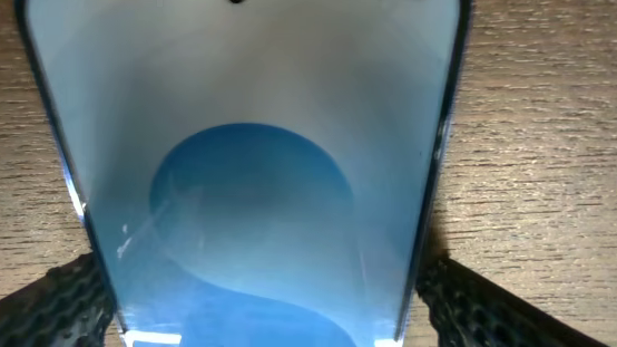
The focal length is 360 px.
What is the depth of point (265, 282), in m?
0.088
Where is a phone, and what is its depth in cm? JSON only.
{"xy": [246, 75], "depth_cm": 6.7}
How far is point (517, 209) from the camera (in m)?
0.086
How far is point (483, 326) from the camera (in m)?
0.075
